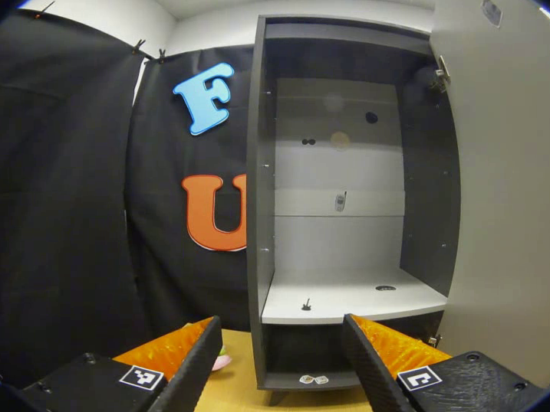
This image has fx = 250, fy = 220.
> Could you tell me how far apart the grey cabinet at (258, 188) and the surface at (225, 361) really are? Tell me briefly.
Best guess: 0.465 m.
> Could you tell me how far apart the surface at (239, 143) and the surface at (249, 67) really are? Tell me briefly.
Best guess: 0.391 m.
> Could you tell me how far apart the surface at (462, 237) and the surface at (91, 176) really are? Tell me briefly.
Best guess: 1.044 m.
